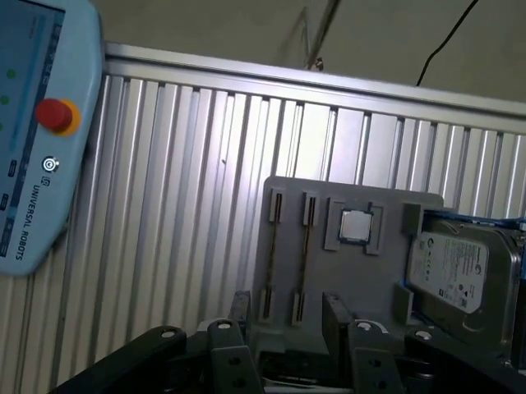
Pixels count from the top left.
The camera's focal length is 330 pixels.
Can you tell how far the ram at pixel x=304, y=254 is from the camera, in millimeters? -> 362mm or so.
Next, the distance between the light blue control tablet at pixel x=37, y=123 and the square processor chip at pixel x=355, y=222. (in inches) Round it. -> Around 14in, point to point.
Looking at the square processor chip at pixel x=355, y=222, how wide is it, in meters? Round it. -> My estimate is 0.03m.
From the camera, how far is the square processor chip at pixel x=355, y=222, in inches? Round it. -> Looks like 14in.
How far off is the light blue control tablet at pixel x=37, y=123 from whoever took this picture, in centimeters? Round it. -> Around 33cm.
